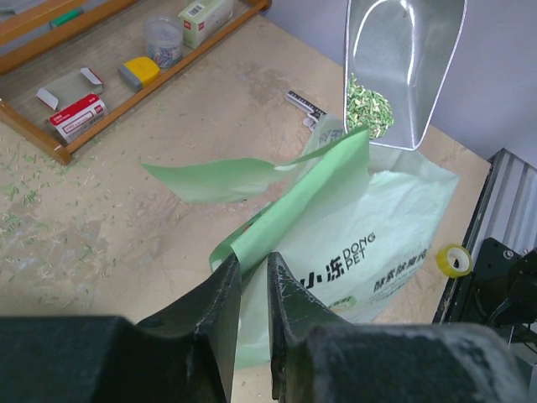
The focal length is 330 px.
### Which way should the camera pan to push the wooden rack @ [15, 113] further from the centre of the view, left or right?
Right.

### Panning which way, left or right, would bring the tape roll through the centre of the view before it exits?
Right.

